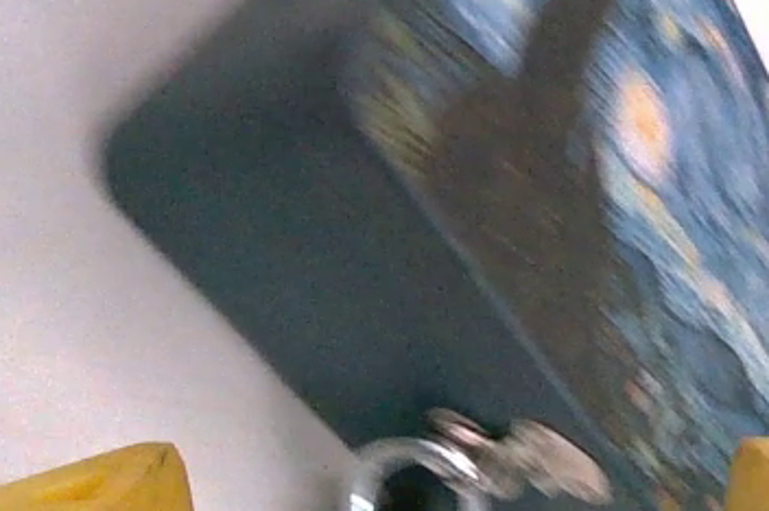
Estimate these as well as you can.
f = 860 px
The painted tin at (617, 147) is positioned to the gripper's right.
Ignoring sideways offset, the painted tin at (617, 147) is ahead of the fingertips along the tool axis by 0.079 metres.
